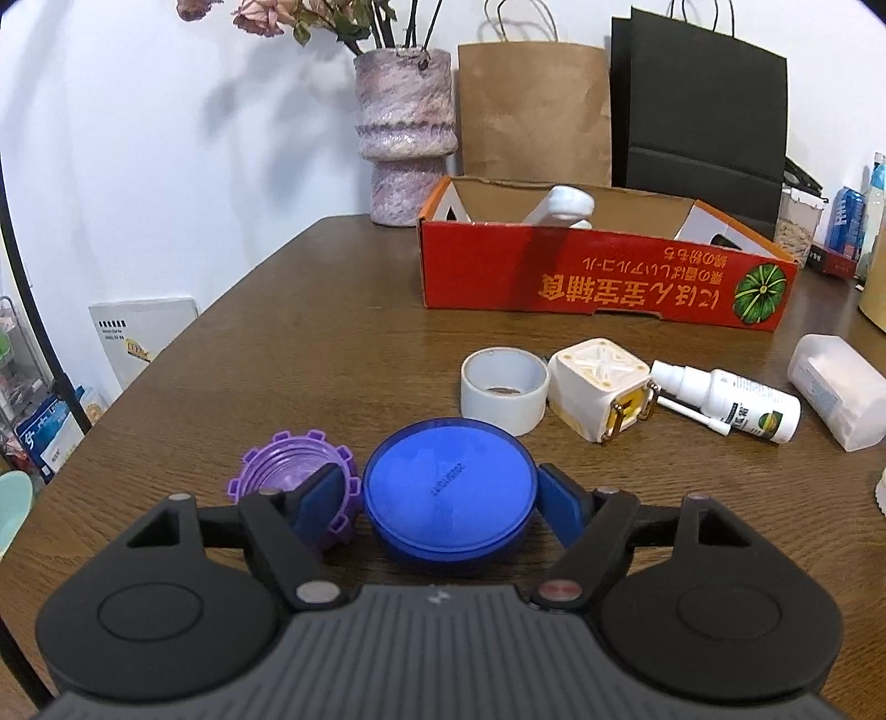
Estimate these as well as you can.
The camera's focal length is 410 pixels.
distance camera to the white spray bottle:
18.3 centimeters
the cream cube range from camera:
17.8 centimeters
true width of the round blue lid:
6.0 centimeters
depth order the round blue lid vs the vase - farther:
the vase
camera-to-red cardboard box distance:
28.1 centimeters
